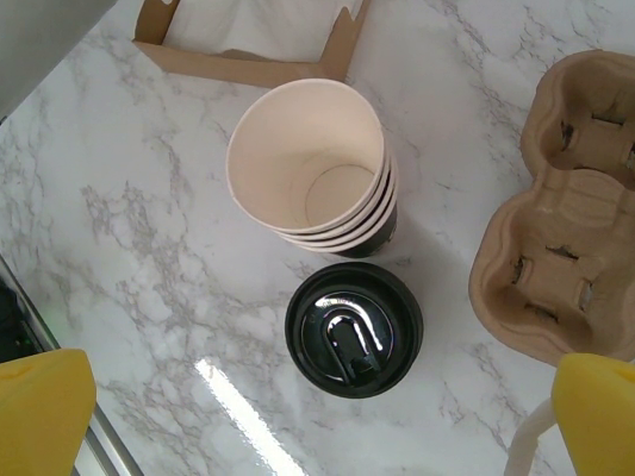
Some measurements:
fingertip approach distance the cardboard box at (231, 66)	37cm
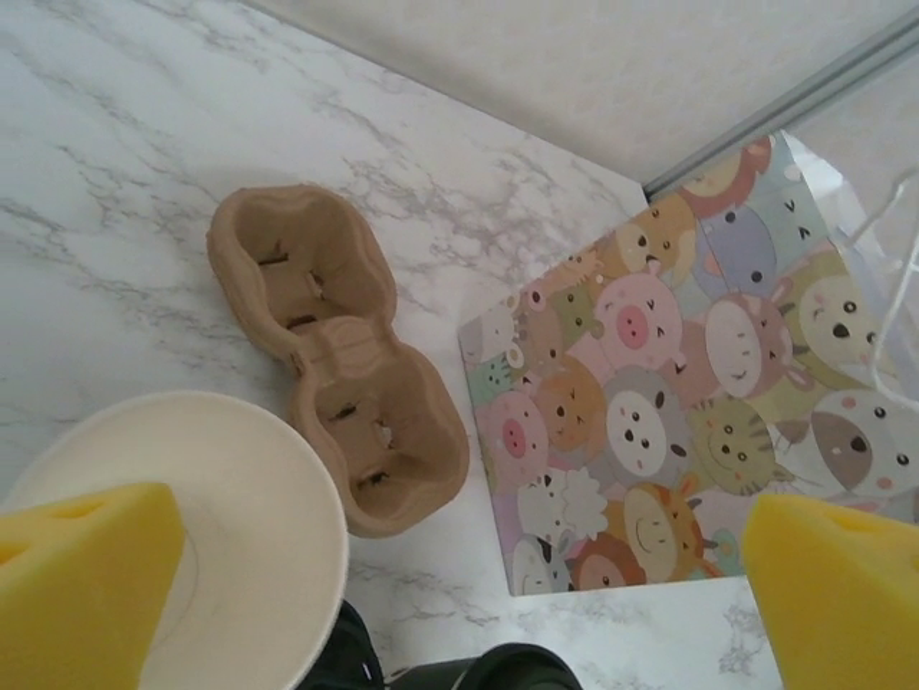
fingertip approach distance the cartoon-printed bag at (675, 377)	20cm
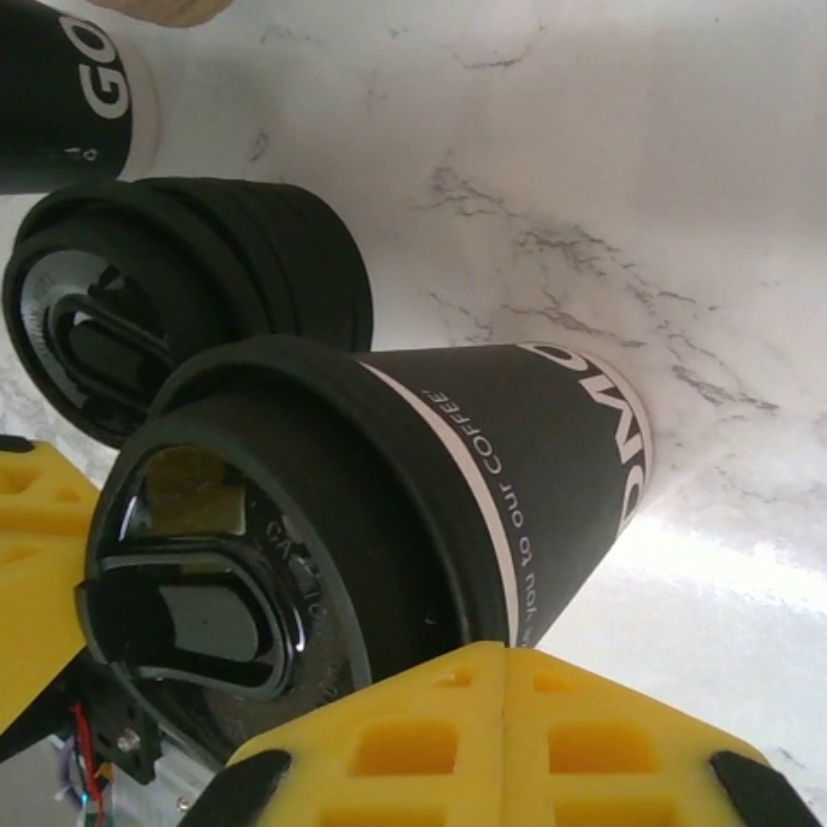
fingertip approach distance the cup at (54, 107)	19cm
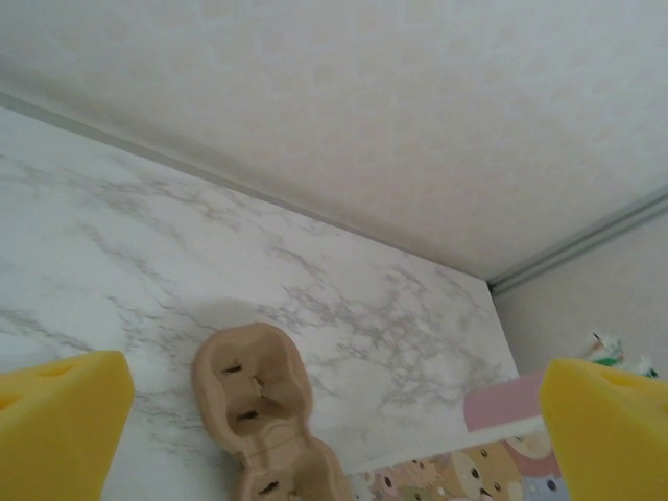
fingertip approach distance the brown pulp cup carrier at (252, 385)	21cm
